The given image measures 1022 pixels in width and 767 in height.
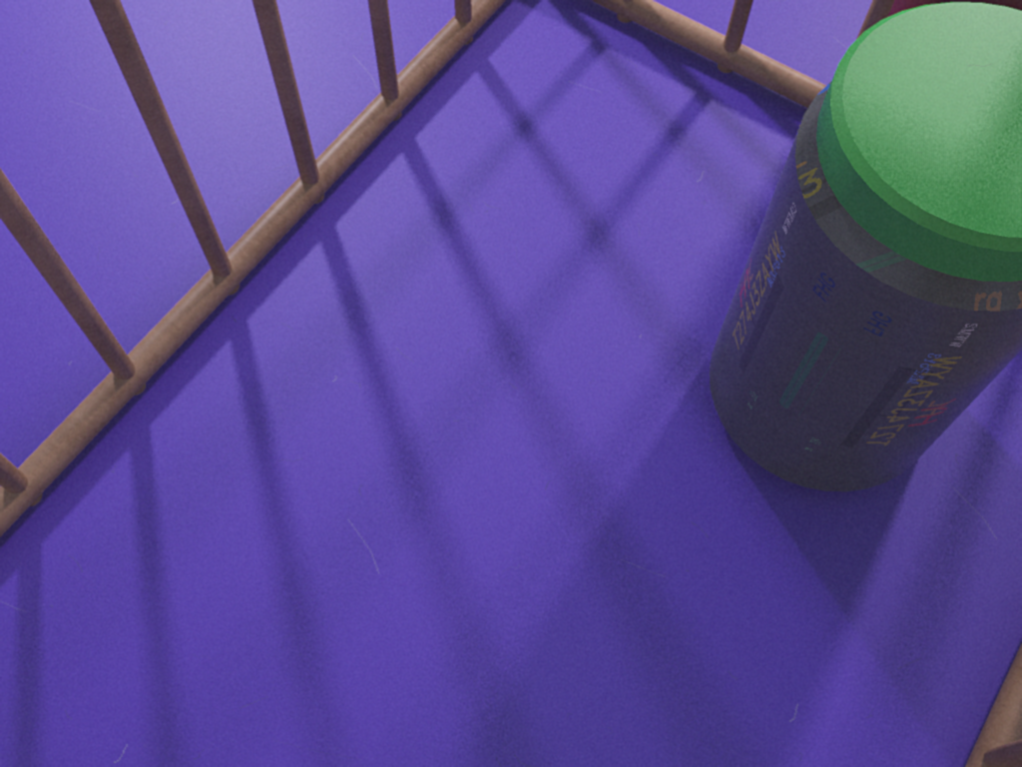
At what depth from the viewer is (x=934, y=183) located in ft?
0.693

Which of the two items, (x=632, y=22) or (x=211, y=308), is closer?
(x=211, y=308)

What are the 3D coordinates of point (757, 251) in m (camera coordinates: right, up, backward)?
(0.065, 0.035, -0.274)

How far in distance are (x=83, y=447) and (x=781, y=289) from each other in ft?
0.703

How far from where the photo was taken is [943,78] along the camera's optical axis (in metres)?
0.224

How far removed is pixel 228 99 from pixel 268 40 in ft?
0.323

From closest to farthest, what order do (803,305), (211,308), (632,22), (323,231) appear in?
(803,305), (211,308), (323,231), (632,22)

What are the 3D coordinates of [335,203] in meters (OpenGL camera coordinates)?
(-0.062, 0.064, -0.372)

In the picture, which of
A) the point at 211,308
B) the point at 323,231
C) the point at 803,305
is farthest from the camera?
the point at 323,231

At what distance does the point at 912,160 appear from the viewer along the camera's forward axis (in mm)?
214

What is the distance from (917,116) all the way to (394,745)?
0.684ft

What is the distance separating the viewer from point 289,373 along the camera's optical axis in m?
0.341

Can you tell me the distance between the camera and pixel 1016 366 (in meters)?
0.345

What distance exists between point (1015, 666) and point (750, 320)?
0.124 m

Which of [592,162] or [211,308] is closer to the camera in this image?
[211,308]

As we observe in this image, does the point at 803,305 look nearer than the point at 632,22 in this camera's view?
Yes

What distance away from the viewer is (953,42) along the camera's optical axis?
0.749 feet

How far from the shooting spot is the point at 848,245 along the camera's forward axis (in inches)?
8.92

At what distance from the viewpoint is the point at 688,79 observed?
39.9cm

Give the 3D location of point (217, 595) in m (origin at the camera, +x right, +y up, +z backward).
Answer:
(-0.087, -0.063, -0.308)

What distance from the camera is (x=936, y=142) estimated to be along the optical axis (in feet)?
0.708

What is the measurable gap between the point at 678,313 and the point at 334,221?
0.124 m

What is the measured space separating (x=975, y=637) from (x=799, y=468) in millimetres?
70
